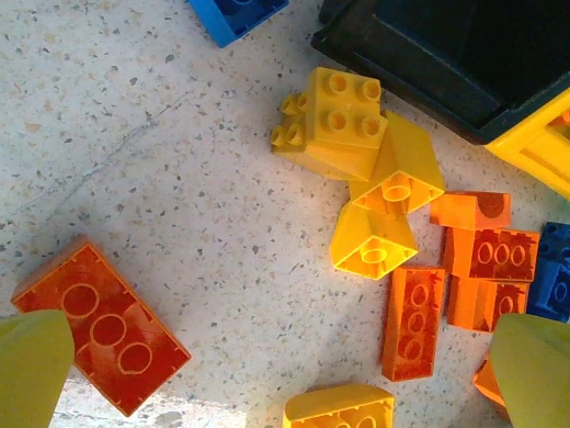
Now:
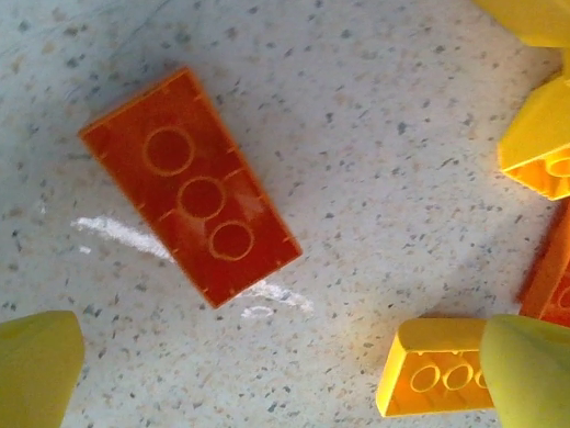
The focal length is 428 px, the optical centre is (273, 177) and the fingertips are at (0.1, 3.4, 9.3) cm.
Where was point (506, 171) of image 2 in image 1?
[337, 266]
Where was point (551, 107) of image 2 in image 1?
[353, 217]
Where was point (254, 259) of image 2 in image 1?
[155, 369]
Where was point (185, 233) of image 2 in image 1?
[99, 359]
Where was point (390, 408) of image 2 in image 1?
out of view
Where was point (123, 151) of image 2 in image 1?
[45, 307]
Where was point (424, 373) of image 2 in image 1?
out of view
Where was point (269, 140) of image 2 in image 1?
[158, 276]
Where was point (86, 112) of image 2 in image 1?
[13, 281]
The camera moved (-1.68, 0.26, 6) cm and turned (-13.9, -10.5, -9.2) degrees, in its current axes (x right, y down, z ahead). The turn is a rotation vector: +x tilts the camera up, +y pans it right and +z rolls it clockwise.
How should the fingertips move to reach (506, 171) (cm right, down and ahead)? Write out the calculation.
In image 1: (337, 266)
Lens distortion: small
With the camera's turn undone = (337, 266) rotated by (13.9, 10.5, 9.2) degrees = (411, 178)
Shift in x = 411 − 506 = -95 px
Pixels from centre = 411 − 273 = 138 px
Depth = (focal length × move right − pixels from centre × move ahead) / shift = (428 × (-1.68) − 138 × 6) / (-95) = (-719.04 − 828) / (-95) = -1547.04 / (-95) = 16.3 cm
Right of the camera = (x − centre x) × depth / focal length = (506 − 273) × 16.3 / 428 = 8.9 cm
Down from the camera = (y − centre y) × depth / focal length = (171 − 177) × 16.3 / 428 = -0.2 cm
From the fingertips = (right, down, depth) − fingertips = (8.9, -0.2, 16.3) − (0.1, 3.4, 9.3) = (8.8, -3.6, 7.0) cm
If I closed now, would that point be between the fingertips? no
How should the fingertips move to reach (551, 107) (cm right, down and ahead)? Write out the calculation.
In image 1: (353, 217)
Lens distortion: small
With the camera's turn undone = (353, 217) rotated by (13.9, 10.5, 9.2) degrees = (439, 132)
Shift in x = 439 − 551 = -112 px
Pixels from centre = 439 − 273 = 166 px
Depth = (focal length × move right − pixels from centre × move ahead) / shift = (428 × (-1.68) − 166 × 6) / (-112) = (-719.04 − 996) / (-112) = -1715.04 / (-112) = 15.3 cm
Right of the camera = (x − centre x) × depth / focal length = (551 − 273) × 15.3 / 428 = 9.9 cm
Down from the camera = (y − centre y) × depth / focal length = (107 − 177) × 15.3 / 428 = -2.5 cm
From the fingertips = (right, down, depth) − fingertips = (9.9, -2.5, 15.3) − (0.1, 3.4, 9.3) = (9.8, -5.9, 6.0) cm
If I closed now, would that point be between the fingertips? no
